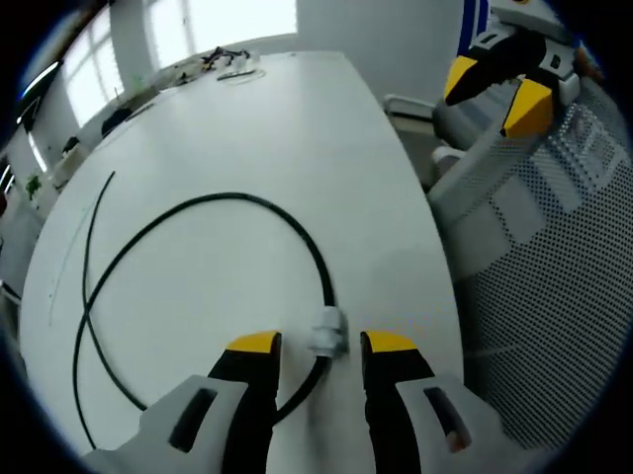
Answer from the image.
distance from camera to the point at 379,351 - 85 mm
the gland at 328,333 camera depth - 115 mm
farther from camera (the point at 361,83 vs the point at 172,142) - The point at 361,83
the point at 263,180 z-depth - 209 mm
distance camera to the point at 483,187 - 139 mm
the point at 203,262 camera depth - 155 mm
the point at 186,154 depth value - 256 mm
